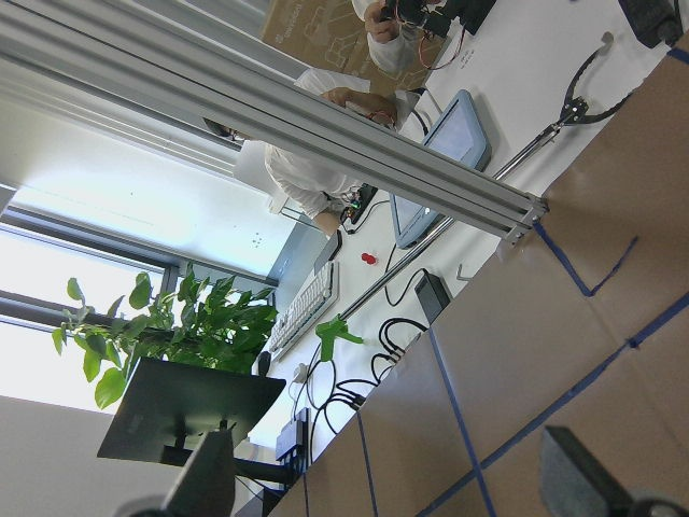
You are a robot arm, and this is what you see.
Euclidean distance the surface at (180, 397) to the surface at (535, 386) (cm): 79.9
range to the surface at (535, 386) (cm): 58.0
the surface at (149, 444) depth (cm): 121.7
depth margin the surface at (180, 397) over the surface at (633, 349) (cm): 61.4
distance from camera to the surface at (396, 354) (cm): 92.3
